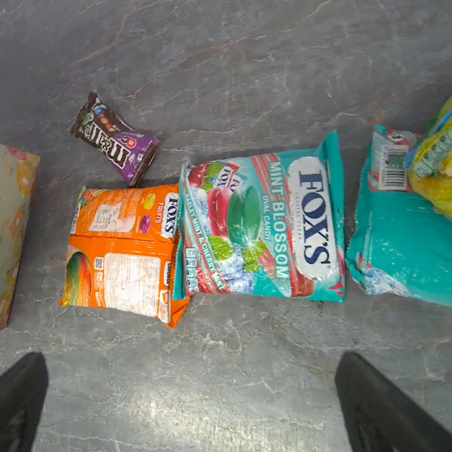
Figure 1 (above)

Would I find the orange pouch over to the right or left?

Left.

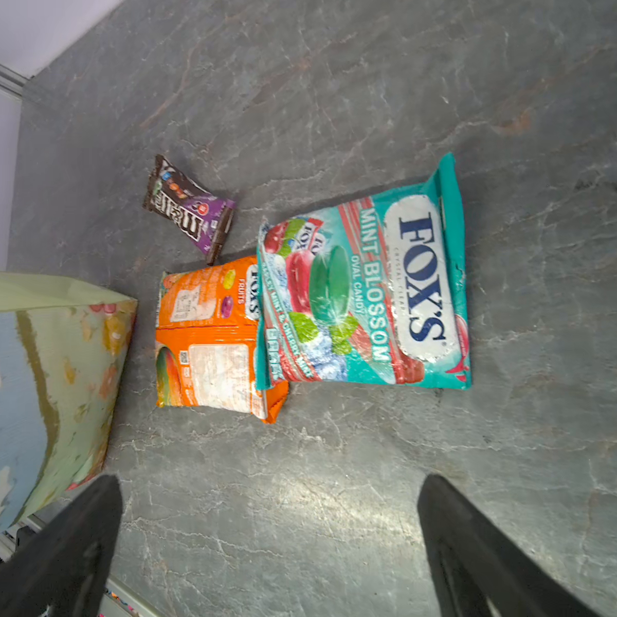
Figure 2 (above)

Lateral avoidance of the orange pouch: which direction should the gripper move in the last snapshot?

Right.

